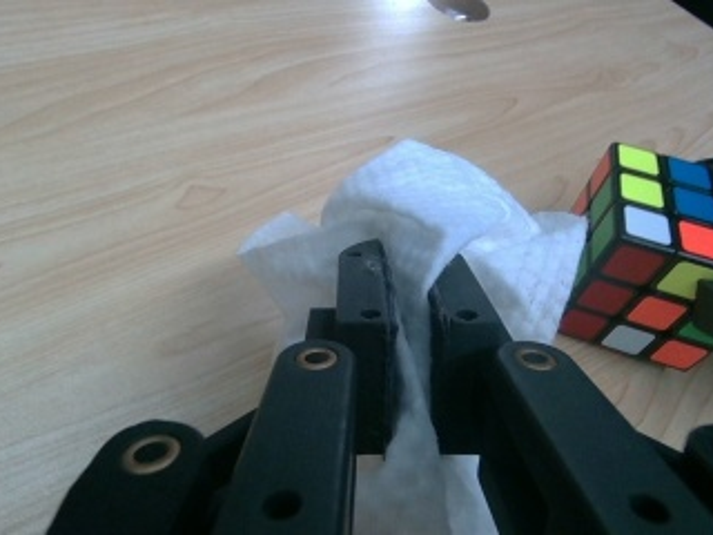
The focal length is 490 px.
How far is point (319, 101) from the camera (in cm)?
25.0
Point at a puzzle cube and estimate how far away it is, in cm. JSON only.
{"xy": [680, 224], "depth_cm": 15.8}
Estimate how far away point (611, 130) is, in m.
0.296
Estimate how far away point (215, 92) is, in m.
0.236
